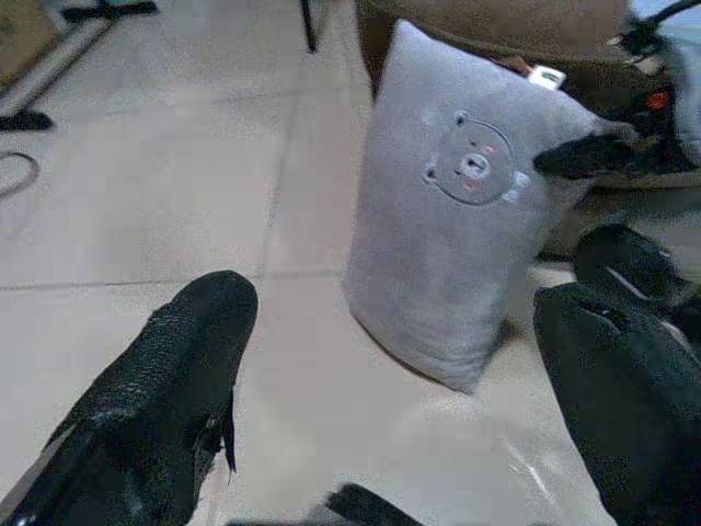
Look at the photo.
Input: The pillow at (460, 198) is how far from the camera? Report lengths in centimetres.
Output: approximately 42.6 centimetres
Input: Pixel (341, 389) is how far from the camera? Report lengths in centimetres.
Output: approximately 62.0 centimetres
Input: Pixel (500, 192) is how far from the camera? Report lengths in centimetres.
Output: approximately 40.5 centimetres
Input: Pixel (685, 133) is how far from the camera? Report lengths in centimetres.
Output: approximately 26.8 centimetres
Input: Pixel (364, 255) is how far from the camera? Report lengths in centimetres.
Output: approximately 56.5 centimetres
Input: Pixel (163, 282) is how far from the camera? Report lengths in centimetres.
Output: approximately 77.5 centimetres
